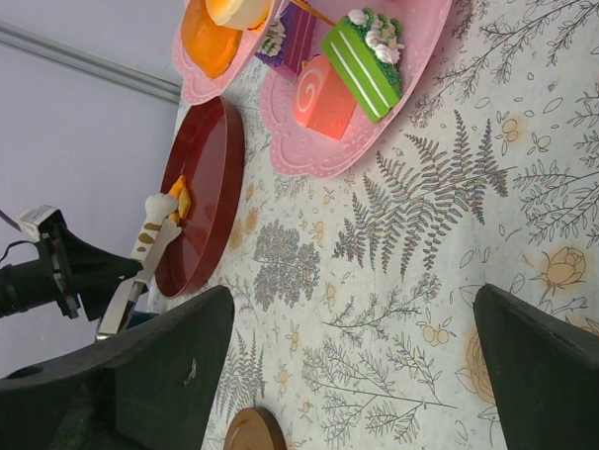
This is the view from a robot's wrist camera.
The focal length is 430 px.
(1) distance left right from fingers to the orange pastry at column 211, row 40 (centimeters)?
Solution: left by 9.9
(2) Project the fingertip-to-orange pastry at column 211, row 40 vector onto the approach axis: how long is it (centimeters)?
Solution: 21.2
